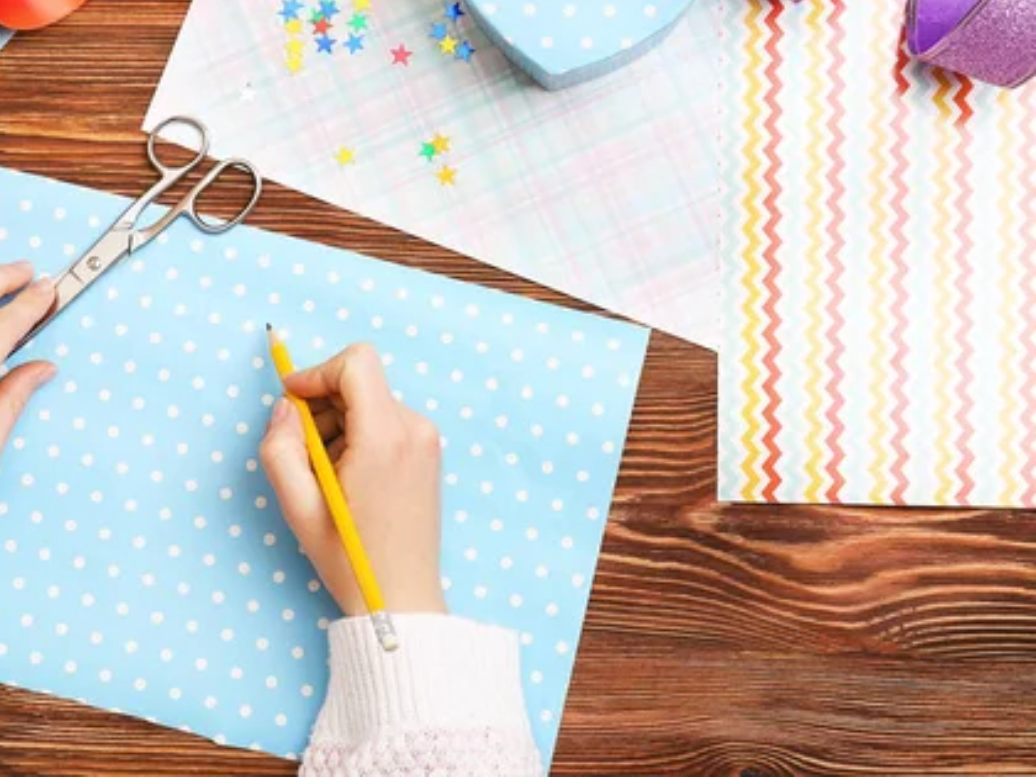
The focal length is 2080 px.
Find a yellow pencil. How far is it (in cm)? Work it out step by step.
Location: (336, 504)
Endpoints: (270, 326), (393, 649)
Span in the image = √((393 − 270)² + (649 − 326)²) = 346 px
Physical span ≈ 17.8 cm
Depth = focal length × physical span / span in the image = 2080 × 17.8 / 346 = 107.0 cm
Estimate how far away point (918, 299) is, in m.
1.131
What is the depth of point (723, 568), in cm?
112.5
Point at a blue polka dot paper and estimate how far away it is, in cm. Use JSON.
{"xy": [186, 489], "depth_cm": 113.4}
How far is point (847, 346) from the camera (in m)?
1.130
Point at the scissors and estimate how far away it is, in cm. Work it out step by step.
Location: (139, 208)
Endpoints: (13, 349), (247, 161)
Span in the image = √((247 − 13)² + (349 − 161)²) = 300 px
Physical span ≈ 16.3 cm
Depth = focal length × physical span / span in the image = 2080 × 16.3 / 300 = 113.0 cm
